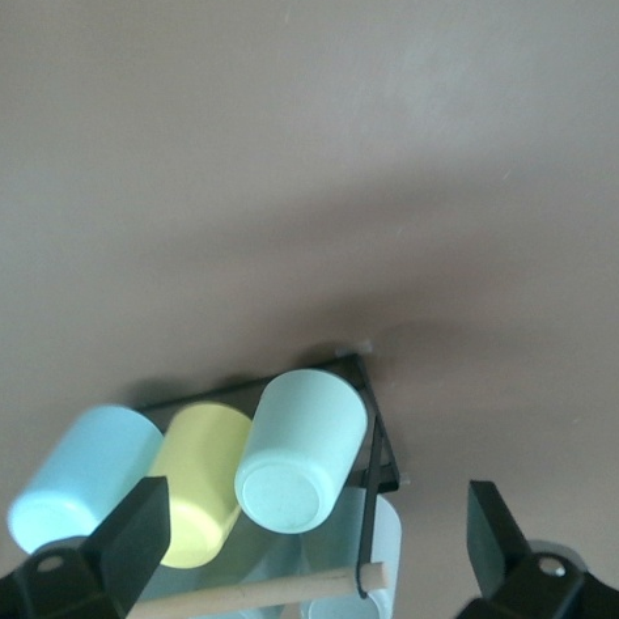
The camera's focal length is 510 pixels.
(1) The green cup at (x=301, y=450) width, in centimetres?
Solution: 7 centimetres
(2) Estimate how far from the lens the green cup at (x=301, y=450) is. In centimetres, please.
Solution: 28 centimetres
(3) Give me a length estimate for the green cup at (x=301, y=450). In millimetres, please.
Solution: 100 millimetres
